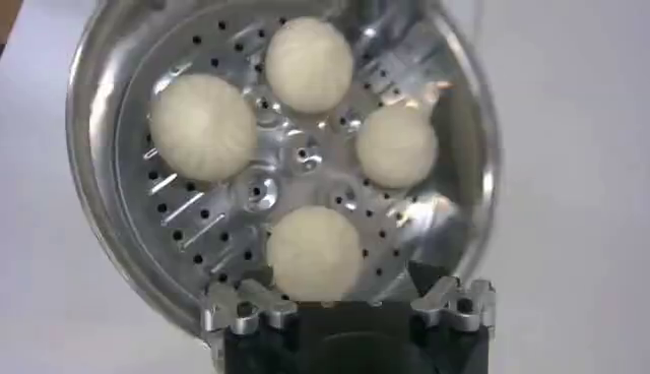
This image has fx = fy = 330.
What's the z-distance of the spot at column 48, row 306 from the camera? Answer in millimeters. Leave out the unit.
326
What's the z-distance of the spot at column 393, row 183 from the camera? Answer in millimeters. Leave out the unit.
279
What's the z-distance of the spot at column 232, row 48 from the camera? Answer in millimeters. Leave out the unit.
270
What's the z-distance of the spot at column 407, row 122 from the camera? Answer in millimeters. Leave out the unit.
270
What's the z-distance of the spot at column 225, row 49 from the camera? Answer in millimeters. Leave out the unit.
269
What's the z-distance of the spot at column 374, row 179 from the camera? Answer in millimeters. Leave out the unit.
284
